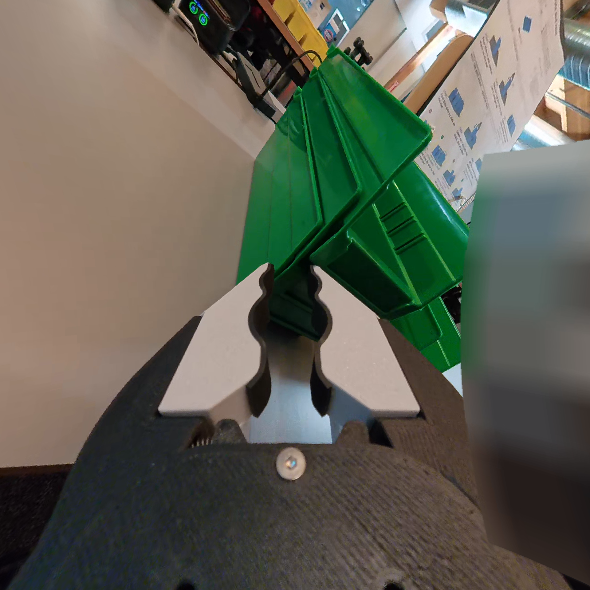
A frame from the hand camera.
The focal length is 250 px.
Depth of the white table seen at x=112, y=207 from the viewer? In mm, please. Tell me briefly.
Depth: 163 mm.
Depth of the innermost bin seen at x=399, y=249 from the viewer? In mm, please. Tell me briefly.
Depth: 212 mm.
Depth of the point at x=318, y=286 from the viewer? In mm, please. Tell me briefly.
Depth: 117 mm.
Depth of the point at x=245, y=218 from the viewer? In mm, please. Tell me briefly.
Depth: 273 mm.
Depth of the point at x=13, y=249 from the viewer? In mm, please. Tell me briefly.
Depth: 117 mm.
